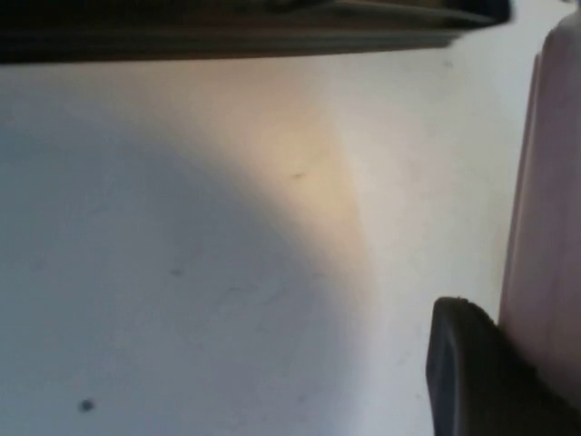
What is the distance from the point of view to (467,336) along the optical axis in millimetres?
100

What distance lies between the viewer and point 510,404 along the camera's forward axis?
0.081m

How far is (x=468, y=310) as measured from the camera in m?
0.113

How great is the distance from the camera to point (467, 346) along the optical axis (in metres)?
0.097

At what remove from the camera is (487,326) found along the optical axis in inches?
4.09

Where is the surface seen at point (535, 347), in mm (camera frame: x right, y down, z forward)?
(46, 23, 102)

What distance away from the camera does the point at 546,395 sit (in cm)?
9.9

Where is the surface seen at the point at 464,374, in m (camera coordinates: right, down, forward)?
(0.029, 0.024, 0.089)

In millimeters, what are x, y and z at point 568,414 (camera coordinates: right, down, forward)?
(48, 32, 94)

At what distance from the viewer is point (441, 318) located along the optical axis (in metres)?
0.110

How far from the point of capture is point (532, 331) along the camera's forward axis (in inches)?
4.07

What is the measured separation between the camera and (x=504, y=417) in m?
0.078

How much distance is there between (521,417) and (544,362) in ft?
0.084
